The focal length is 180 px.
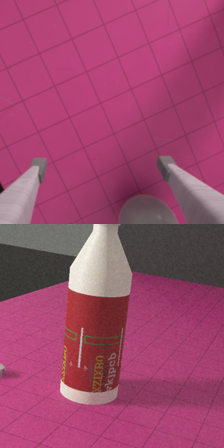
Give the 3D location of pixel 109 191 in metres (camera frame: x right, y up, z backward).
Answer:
(-0.006, -0.104, -0.236)

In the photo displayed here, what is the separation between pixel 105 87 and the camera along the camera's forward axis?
22.1 cm

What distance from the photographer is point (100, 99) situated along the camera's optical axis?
221mm

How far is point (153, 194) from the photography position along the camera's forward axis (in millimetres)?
251

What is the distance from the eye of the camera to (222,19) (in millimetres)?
247

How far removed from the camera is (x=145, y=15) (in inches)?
8.81

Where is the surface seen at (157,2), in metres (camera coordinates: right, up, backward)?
(0.053, 0.134, -0.226)

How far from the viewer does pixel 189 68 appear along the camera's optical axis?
0.24 metres

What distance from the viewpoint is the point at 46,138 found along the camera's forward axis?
8.30 inches

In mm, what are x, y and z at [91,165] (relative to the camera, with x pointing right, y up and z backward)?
(-29, -69, -227)

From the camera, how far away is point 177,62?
0.784 ft

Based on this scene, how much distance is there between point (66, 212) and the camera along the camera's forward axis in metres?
0.23
